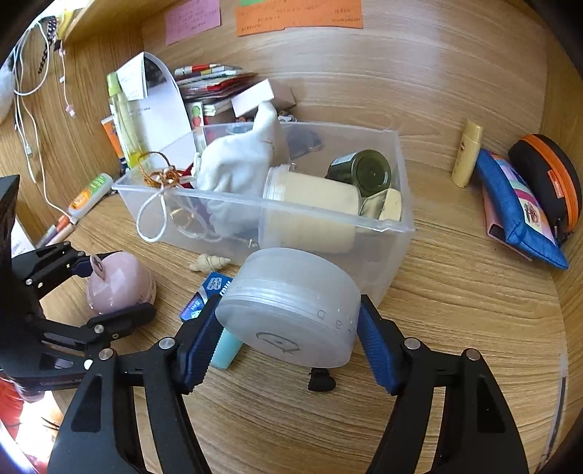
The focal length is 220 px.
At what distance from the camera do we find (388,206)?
0.106 metres

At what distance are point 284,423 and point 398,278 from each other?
0.136 metres

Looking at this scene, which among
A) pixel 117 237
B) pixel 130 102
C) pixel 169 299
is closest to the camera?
pixel 169 299

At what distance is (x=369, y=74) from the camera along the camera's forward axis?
24.8 centimetres

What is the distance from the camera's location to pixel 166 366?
0.060 metres

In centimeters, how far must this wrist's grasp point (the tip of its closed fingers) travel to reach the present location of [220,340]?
5.1

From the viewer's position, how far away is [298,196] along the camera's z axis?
5.68 inches

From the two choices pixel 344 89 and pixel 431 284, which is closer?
pixel 431 284

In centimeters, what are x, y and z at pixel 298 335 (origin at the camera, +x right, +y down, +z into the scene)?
(0.4, 3.6, 8.2)

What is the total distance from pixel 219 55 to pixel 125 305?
1.386ft

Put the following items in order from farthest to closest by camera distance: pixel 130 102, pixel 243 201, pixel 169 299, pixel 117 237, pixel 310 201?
pixel 130 102 > pixel 117 237 > pixel 169 299 > pixel 310 201 > pixel 243 201

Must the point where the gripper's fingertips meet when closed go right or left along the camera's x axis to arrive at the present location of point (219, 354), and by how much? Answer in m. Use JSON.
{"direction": "left", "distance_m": 0.044}

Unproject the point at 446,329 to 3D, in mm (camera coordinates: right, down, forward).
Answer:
(118, 65, 128)

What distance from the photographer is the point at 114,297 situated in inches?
4.71

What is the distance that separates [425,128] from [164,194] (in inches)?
13.90

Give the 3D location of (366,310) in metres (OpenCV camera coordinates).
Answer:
(0.036, 0.031, 0.095)

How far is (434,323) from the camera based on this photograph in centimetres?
13.4

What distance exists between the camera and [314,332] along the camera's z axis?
0.256 ft

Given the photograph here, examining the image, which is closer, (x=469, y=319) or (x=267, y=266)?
(x=267, y=266)

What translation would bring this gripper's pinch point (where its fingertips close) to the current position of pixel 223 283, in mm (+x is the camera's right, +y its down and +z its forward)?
(-51, -5, 38)

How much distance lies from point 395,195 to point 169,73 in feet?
1.034

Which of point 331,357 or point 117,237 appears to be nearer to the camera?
point 331,357

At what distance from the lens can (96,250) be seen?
0.217 m

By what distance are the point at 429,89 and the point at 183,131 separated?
0.379 meters

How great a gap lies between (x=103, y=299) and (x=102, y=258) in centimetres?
4.8

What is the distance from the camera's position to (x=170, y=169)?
0.138 metres

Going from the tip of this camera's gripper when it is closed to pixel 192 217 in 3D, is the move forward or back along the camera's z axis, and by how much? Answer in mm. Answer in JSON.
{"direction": "forward", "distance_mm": 26}
